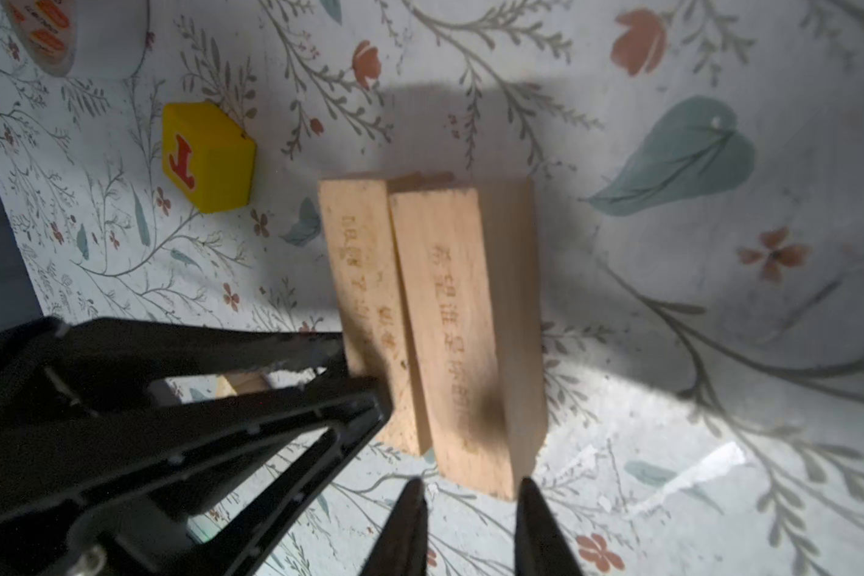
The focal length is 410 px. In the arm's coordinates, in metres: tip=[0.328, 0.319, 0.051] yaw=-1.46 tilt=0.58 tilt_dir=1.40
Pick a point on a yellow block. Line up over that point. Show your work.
Yellow block: at (208, 158)
Spot straight below the gripper: (491, 466)
Error right in the picture ≈ -0.122 m
Error up in the picture ≈ 0.066 m
Picture right, in the arm's axes = (cos(yaw), sin(yaw)) = (cos(-1.46), sin(-1.46)) = (0.111, -0.994)
Picture up, in the arm's axes = (-sin(yaw), cos(yaw)) = (0.994, 0.111)
Move = error right × picture right + error up × picture up = -0.122 × (0.111, -0.994) + 0.066 × (0.994, 0.111) = (0.052, 0.129) m
New position = tip + move = (0.328, 0.319) + (0.052, 0.129) = (0.380, 0.448) m
Distance to move = √(0.052² + 0.129²) = 0.139 m
Lined up already (within 0.02 m)? 0.139 ≥ 0.02, so no
